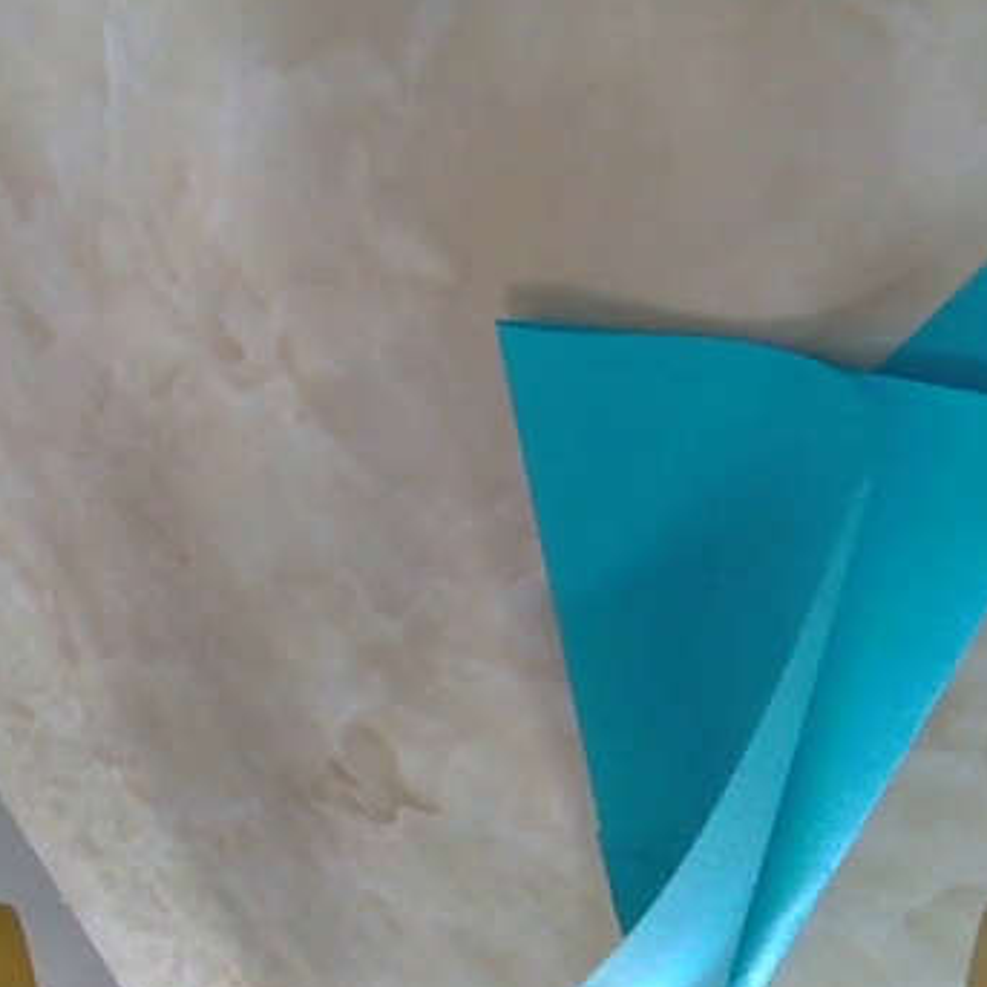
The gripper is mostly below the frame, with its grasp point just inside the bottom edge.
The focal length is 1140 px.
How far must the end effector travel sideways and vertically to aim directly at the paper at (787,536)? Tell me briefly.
Roughly 3.7 cm to the right and 0.9 cm up.
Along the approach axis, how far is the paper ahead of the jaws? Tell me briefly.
Roughly 6.1 cm.
